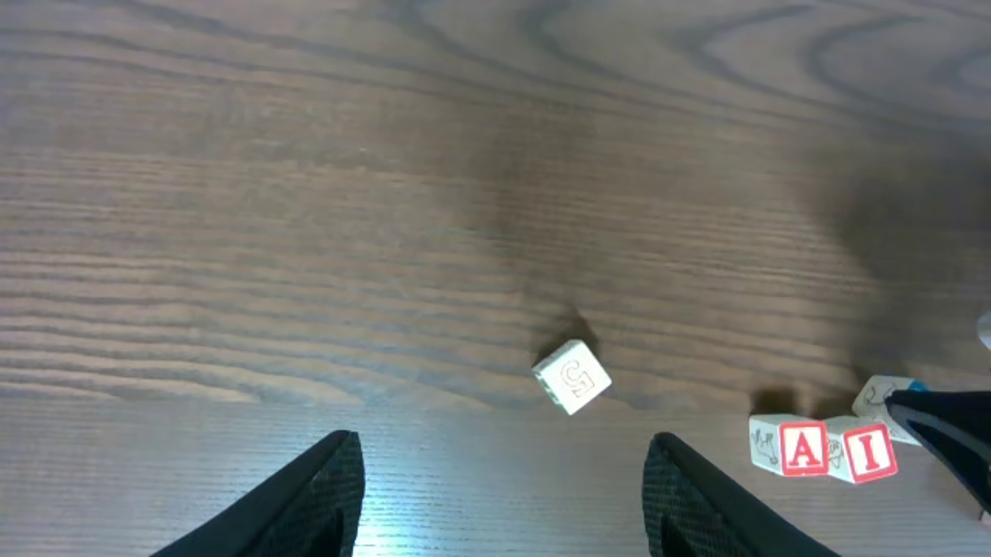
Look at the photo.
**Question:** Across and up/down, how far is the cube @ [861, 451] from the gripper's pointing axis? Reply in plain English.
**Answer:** The sideways and vertical offset from the gripper's axis to the cube @ [861, 451] is 213 mm right and 147 mm down.

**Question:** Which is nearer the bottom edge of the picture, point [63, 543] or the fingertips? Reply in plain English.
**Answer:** Point [63, 543] is nearer the bottom of the picture than the fingertips.

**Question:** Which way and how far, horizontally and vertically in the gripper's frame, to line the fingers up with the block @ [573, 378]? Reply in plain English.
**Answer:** In the tool frame, pointing the fingers straight at the block @ [573, 378] calls for a shift of 42 mm right and 100 mm down.

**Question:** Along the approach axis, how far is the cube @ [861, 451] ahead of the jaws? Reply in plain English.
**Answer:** The forward distance from the fingertips along the gripper's axis to the cube @ [861, 451] is 148 mm.

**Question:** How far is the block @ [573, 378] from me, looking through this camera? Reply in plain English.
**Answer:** The block @ [573, 378] sits 279 mm from the camera.

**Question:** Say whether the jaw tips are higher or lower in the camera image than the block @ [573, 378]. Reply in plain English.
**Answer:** The jaw tips are lower in the camera image.

